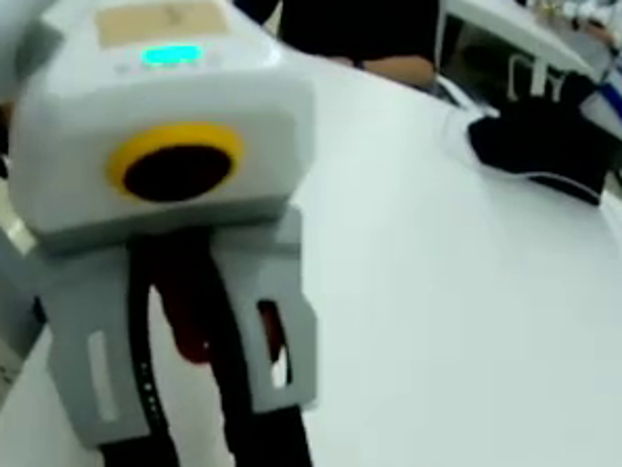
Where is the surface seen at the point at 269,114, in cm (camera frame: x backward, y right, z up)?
(-8.4, -0.7, 2.3)

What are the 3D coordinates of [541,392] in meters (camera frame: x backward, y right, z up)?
(-0.289, 0.181, -0.107)

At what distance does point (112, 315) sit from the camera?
11.3 centimetres

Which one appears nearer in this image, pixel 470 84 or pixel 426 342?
pixel 426 342

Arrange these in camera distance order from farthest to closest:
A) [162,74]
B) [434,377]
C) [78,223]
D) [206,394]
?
[434,377], [206,394], [78,223], [162,74]

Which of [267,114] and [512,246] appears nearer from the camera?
[267,114]

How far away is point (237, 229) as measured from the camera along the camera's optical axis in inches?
5.22

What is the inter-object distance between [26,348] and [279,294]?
19.3 centimetres

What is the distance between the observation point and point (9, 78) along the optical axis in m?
0.076

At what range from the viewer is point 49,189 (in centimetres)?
8.0

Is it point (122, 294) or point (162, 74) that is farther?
point (122, 294)

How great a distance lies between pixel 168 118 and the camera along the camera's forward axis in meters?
0.074

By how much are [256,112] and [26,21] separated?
52 mm

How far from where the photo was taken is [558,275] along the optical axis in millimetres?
396

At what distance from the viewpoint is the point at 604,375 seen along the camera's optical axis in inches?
12.72

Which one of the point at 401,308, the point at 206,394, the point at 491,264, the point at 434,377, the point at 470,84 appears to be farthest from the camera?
the point at 470,84

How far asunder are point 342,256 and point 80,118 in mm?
267

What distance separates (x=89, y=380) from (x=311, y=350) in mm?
66

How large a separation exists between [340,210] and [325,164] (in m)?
0.061

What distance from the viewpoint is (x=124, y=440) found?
0.104 meters

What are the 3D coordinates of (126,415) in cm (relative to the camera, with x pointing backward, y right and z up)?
(-10.6, -5.1, -4.9)

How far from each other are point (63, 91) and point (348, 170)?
0.350 metres

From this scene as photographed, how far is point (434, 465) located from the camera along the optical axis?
0.228 m
